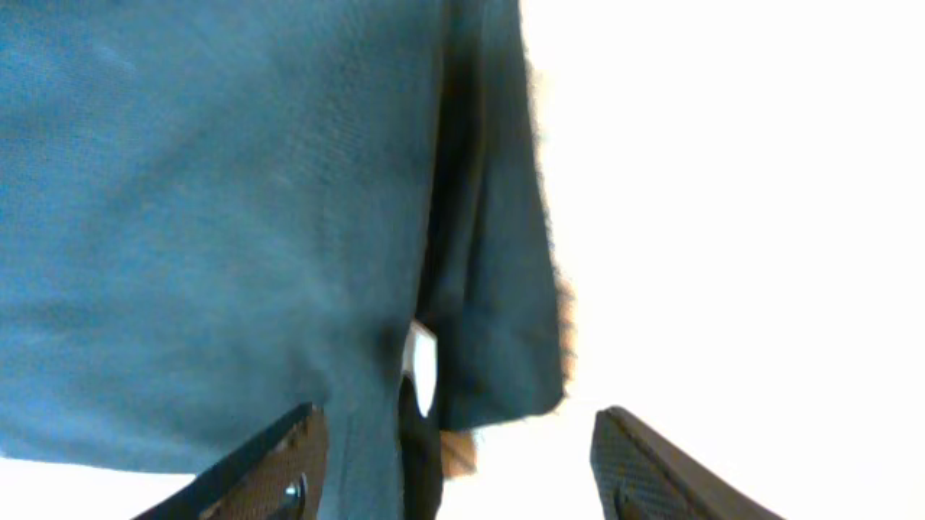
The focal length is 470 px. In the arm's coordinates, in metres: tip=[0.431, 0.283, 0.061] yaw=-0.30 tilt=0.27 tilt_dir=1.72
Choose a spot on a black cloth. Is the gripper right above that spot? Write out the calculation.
Black cloth: pixel (188, 172)
Going straight down, the gripper lands at: (480, 330)
Gap right in the picture ≈ -0.099 m
Gap up in the picture ≈ 0.050 m
Picture right, in the arm's axes = (cos(yaw), sin(yaw)) = (cos(-0.30), sin(-0.30)) = (0.955, -0.296)
Picture up, in the arm's axes = (-sin(yaw), cos(yaw)) = (0.296, 0.955)
Move = gap right * picture right + gap up * picture up = -0.099 * (0.955, -0.296) + 0.050 * (0.296, 0.955) = (-0.080, 0.077) m
Goal = tip + move = (0.431, 0.283) + (-0.080, 0.077) = (0.351, 0.360) m
Length of the move = sqrt((-0.080)^2 + 0.077^2) = 0.111 m
Lined up (within 0.02 m)? 0.111 >= 0.02, so no
